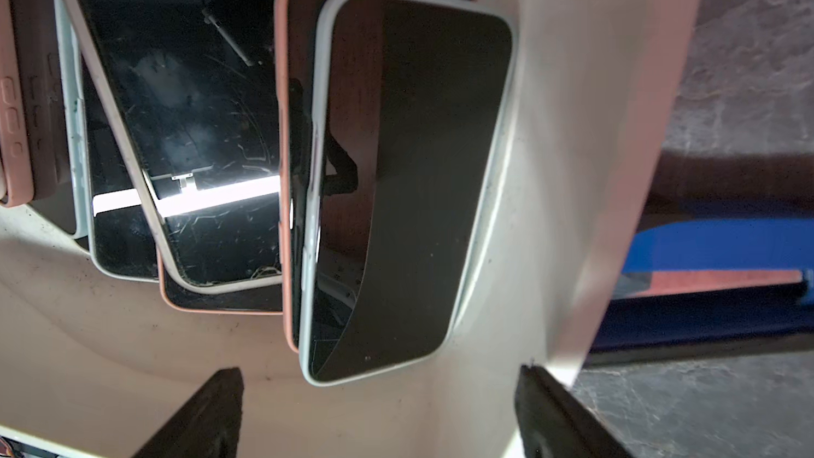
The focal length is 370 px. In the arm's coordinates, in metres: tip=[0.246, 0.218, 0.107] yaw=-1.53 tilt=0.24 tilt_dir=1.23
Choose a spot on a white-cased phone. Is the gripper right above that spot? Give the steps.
White-cased phone: at (413, 179)
Spot straight below the gripper: (413, 243)
Gap right in the picture ≈ -0.001 m
Gap up in the picture ≈ 0.028 m
Picture right, in the arm's axes = (cos(yaw), sin(yaw)) = (cos(-1.53), sin(-1.53)) = (0.041, -0.999)
Picture up, in the arm's axes = (-sin(yaw), cos(yaw)) = (0.999, 0.041)
Move = gap right × picture right + gap up × picture up = -0.001 × (0.041, -0.999) + 0.028 × (0.999, 0.041) = (0.028, 0.002) m
Goal = tip + move = (0.246, 0.218) + (0.028, 0.002) = (0.274, 0.220) m
Distance to move = √(0.028² + 0.002²) = 0.028 m
Lined up (within 0.02 m)? 0.028 ≥ 0.02, so no
